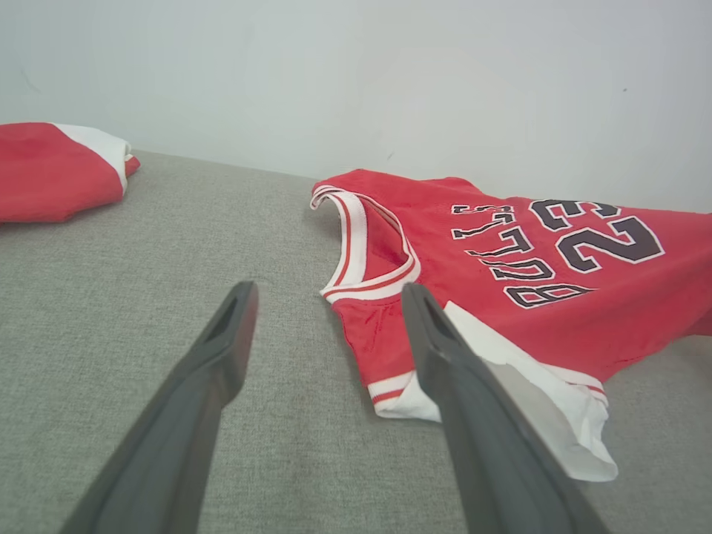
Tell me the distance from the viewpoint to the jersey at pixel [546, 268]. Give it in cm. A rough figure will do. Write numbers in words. Thirty-one centimetres
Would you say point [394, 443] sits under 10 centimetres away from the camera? No
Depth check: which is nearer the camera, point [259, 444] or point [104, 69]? Point [259, 444]
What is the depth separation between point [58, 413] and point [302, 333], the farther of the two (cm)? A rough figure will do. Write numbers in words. Seven centimetres
